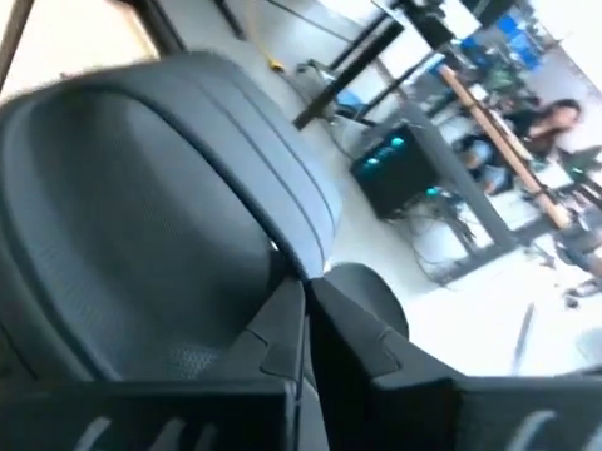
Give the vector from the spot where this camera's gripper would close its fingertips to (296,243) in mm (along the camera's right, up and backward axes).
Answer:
(-4, 13, -14)

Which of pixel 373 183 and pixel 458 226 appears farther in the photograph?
pixel 458 226

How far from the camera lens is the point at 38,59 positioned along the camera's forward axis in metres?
0.273

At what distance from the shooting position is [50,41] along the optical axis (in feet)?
0.953

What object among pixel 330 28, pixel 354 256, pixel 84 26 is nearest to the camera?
pixel 84 26

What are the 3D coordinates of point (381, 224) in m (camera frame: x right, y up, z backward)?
(0.541, 0.003, -2.806)

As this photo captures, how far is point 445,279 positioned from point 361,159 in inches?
41.55

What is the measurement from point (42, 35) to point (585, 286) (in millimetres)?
4476

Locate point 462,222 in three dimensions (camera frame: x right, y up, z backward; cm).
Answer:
(117.1, 2.2, -306.6)

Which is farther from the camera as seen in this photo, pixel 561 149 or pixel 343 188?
pixel 561 149

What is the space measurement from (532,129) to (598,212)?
107.5 cm

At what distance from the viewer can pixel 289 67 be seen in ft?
10.625

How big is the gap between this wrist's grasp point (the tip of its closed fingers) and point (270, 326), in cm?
3.5

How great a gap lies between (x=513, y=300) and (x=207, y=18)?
349.6 centimetres

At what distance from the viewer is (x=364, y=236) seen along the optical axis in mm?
2541

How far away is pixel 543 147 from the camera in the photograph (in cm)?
296.2

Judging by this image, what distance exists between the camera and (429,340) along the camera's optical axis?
237.7cm

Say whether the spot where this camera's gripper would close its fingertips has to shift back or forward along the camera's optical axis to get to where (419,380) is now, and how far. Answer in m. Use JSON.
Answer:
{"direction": "back", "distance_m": 0.051}

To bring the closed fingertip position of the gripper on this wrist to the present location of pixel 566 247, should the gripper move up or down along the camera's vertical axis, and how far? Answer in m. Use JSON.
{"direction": "down", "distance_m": 0.174}

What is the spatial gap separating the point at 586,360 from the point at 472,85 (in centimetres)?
234.8

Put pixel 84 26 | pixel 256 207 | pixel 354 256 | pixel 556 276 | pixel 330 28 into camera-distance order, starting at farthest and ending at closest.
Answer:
pixel 330 28, pixel 556 276, pixel 354 256, pixel 84 26, pixel 256 207

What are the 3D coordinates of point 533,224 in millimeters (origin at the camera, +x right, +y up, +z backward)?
(1529, 3, -2790)

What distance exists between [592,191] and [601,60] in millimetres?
1011

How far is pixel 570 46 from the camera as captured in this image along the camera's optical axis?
3351 mm

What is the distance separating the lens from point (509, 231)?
2711 mm

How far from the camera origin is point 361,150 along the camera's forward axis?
301.0cm

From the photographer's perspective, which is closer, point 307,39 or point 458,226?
point 458,226
